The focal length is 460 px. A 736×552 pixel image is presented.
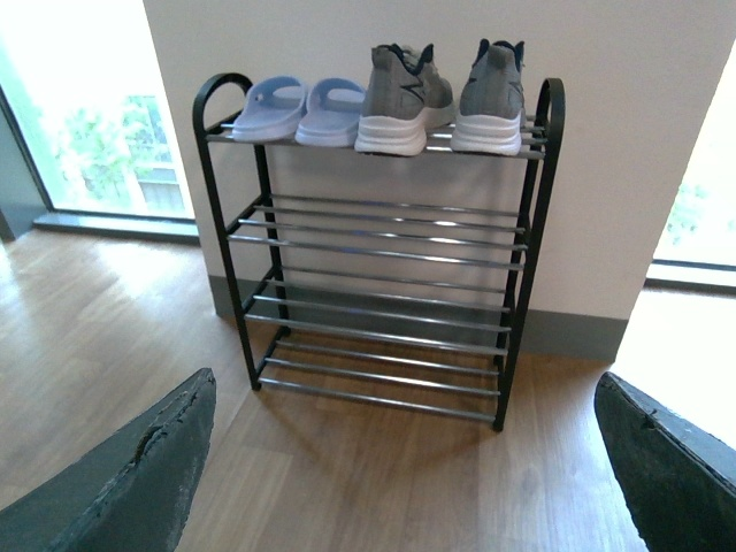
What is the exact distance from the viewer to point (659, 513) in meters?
0.080

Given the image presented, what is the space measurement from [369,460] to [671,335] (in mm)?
806

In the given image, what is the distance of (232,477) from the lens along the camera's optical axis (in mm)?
804

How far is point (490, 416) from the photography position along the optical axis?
2.856 feet

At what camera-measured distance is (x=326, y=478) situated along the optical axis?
2.608ft

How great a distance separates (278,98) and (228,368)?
2.059 ft

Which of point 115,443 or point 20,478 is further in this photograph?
point 20,478

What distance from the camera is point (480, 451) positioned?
0.831 m

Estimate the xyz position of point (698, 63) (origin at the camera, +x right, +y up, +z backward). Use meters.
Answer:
(0.488, 0.322, -0.670)

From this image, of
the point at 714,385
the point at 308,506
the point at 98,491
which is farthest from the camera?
the point at 714,385

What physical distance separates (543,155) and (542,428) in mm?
531

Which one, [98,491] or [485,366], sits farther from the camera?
[485,366]

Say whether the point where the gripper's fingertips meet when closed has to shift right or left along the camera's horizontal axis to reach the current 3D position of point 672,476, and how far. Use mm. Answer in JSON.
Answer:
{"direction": "right", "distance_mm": 44}

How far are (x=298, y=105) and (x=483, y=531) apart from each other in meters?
0.706

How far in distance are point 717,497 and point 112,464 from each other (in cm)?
9.2

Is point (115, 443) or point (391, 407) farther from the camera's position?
point (391, 407)

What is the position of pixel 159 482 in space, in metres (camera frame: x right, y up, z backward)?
(-0.035, -0.034, -0.076)

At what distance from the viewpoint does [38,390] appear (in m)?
1.009

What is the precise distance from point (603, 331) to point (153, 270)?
1.271 m

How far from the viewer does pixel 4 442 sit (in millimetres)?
886

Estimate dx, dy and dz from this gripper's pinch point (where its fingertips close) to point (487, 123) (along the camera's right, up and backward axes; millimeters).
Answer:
(133, 210, -443)

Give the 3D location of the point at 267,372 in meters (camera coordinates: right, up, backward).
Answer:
(-0.220, -0.197, -0.997)

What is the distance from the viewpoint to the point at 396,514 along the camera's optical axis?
73.7 centimetres

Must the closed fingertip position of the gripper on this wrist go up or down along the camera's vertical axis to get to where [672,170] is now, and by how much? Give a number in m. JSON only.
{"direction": "up", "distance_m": 0.208}

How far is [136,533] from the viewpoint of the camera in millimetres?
71

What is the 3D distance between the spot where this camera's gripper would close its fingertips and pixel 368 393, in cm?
87.5

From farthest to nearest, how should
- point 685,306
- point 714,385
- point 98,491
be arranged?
point 685,306 > point 714,385 > point 98,491
